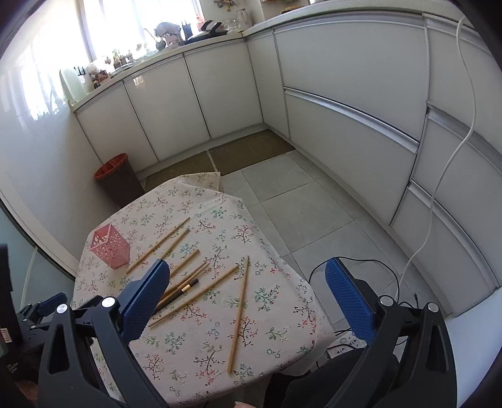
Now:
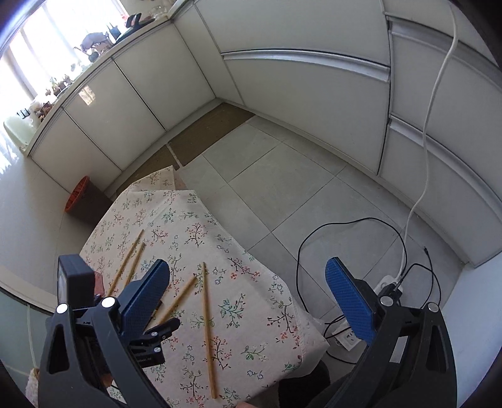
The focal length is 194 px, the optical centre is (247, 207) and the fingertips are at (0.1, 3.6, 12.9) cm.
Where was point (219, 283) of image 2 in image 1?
[259, 274]
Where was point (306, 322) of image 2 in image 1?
[322, 315]
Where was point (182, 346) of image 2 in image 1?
[209, 322]
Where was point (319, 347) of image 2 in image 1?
[329, 337]
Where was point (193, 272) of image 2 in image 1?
[235, 262]
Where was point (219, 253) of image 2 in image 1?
[262, 252]
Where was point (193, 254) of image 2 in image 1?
[238, 248]
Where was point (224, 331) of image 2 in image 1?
[255, 313]
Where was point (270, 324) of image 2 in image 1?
[295, 312]
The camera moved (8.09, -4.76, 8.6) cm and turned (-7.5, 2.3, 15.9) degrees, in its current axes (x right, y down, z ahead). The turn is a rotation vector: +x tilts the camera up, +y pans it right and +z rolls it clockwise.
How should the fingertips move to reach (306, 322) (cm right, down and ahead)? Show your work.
Match in image 1: (322, 315)
Lens distortion: large, but it mostly cancels out here
Corrected for the turn = (322, 315) rotated by (7.5, -2.3, -15.9) degrees = (331, 261)
Parallax in y = 261 − 322 = -61 px
Pixels from centre = 261 − 207 = 54 px
Depth = (focal length × move down − pixels from centre × move ahead) / parallax = (194 × (-4.76) − 54 × 8.6) / (-61) = (-923.44 − 464.4) / (-61) = -1387.84 / (-61) = 22.8 cm
Right of the camera ≈ 8.1 cm
Down from the camera ≈ 16.0 cm
Offset = (right, down, depth) − fingertips = (8.1, 16.0, 22.8) − (0.1, 3.6, 12.9) = (8.0, 12.4, 9.9) cm
If I closed now, would that point be between the fingertips? no
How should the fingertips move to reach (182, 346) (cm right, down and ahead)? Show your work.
Match in image 1: (209, 322)
Lens distortion: too large to triangulate
Depth ≈ 24.8 cm
Right of the camera ≈ -10.9 cm
Down from the camera ≈ 23.2 cm
Offset = (right, down, depth) − fingertips = (-10.9, 23.2, 24.8) − (0.1, 3.6, 12.9) = (-11.0, 19.6, 11.9) cm
If I closed now, would that point be between the fingertips? no
